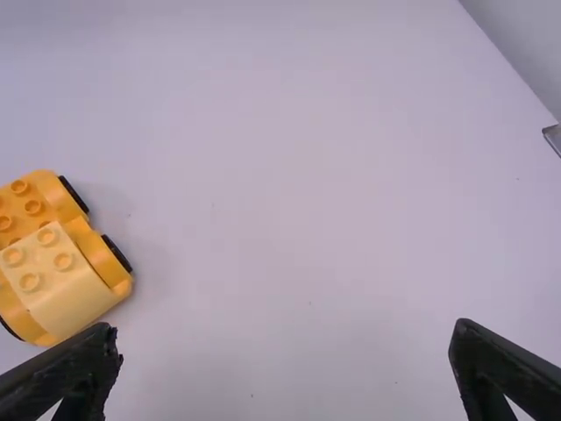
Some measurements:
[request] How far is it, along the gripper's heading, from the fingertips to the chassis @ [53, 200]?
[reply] 10.3 cm
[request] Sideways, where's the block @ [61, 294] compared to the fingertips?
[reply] left by 10.7 cm
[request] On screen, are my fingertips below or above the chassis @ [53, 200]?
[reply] below
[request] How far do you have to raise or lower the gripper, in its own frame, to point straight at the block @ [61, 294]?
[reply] down by 3.3 cm
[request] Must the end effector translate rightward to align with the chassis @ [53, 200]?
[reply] no
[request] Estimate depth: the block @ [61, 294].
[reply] 16.4 cm
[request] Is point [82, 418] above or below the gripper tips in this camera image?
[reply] below
